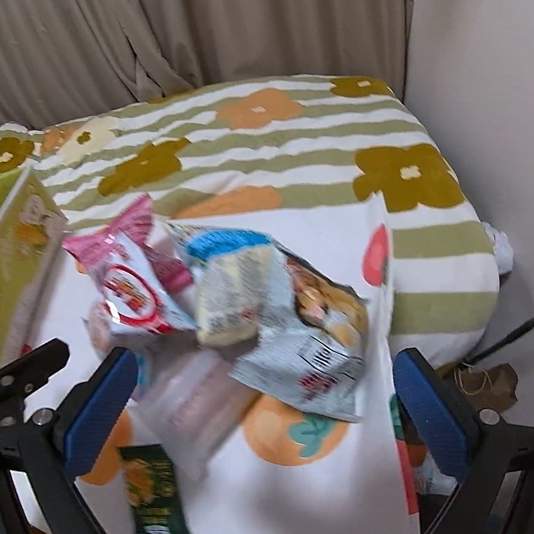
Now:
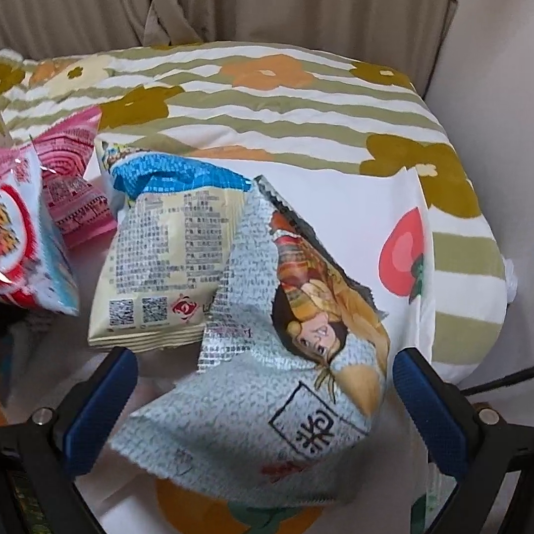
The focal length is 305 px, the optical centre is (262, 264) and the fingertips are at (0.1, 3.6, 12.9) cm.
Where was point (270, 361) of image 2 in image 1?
[296, 332]
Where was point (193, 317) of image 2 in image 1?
[253, 319]
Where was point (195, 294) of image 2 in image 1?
[252, 307]
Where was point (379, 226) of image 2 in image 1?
[359, 241]
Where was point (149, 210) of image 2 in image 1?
[218, 267]
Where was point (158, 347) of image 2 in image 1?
[235, 339]
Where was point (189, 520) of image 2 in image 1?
[266, 449]
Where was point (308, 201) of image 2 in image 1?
[309, 235]
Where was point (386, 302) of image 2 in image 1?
[367, 291]
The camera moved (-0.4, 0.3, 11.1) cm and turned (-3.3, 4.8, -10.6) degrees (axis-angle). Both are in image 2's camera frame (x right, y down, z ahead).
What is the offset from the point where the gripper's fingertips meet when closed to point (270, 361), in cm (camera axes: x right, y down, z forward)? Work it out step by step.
Match in image 1: (296, 332)
Lens distortion: small
Without the rotation = (296, 332) rotated by (3.3, -4.8, 10.6) degrees = (259, 316)
Shift in y = 316 - 361 = -45 px
Pixels from centre = 316 - 264 = 52 px
Depth = (focal length · move down - pixels from centre · move ahead) / shift = (305 · 0.3 - 52 · 11.1) / (-45) = (91.5 - 577.2) / (-45) = -485.7 / (-45) = 10.8 cm
Right of the camera ≈ 0.3 cm
Down from the camera ≈ 3.6 cm
Offset = (right, down, depth) - fingertips = (0.3, 3.6, 10.8) - (0.1, 3.6, 12.9) = (0.2, 0.0, -2.1) cm
Would the fingertips close on that exact spot? yes
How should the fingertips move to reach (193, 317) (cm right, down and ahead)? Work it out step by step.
Match in image 1: (253, 319)
Lens distortion: small
Without the rotation = (253, 319) rotated by (3.3, -4.8, 10.6) degrees = (219, 297)
Shift in x = 219 - 193 = 26 px
Pixels from centre = 219 - 262 = -43 px
Depth = (focal length · move right - pixels from centre · move ahead) / shift = (305 · (-0.4) - (-43) · 11.1) / 26 = (-122 - (-477.3)) / 26 = 355.3 / 26 = 13.7 cm
Right of the camera = (x - centre x) · depth / focal length = (193 - 262) · 13.7 / 305 = -3.1 cm
Down from the camera = (y - centre y) · depth / focal length = (317 - 264) · 13.7 / 305 = 2.4 cm
Offset = (right, down, depth) - fingertips = (-3.1, 2.4, 13.7) - (0.1, 3.6, 12.9) = (-3.2, -1.2, 0.8) cm
Would the fingertips close on that exact spot? maybe
